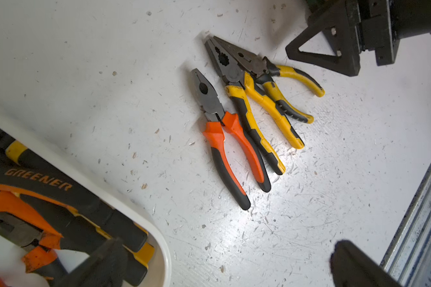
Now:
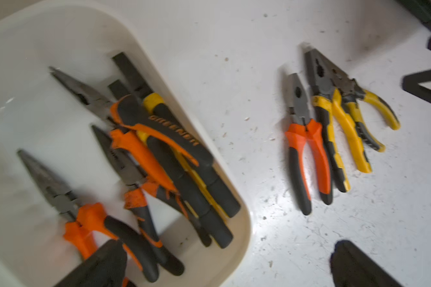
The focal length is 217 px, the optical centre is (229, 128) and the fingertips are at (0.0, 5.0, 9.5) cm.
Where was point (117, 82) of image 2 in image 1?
out of view
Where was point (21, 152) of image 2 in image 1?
out of view
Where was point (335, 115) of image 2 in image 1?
[254, 100]
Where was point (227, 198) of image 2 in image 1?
[130, 231]
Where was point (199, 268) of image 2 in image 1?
out of view
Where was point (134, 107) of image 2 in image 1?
out of view
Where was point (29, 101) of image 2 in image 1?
out of view
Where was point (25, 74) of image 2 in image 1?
out of view
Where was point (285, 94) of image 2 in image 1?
[192, 93]
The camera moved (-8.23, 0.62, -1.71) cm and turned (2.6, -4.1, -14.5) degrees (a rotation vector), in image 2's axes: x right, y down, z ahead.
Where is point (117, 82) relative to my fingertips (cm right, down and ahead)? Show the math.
Same point in image 1: out of view, so can't triangulate
Depth by eye ≈ 20.6 cm
Right of the camera ≈ -10.6 cm
Down from the camera ≈ -4.1 cm
From the fingertips = (right, down, depth) - fingertips = (-10.6, -4.1, 20.6) - (0.0, 5.0, 9.5) = (-10.6, -9.1, 11.1) cm
Would closing now pinch that exact spot? no
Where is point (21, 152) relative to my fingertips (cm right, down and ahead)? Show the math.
Same point in image 1: out of view, so can't triangulate
Depth by eye ≈ 19.3 cm
Right of the camera ≈ -18.6 cm
Down from the camera ≈ 2.0 cm
From the fingertips = (right, down, depth) - fingertips = (-18.6, 2.0, 19.3) - (0.0, 5.0, 9.5) = (-18.6, -3.0, 9.8) cm
Would closing now pinch that exact spot? no
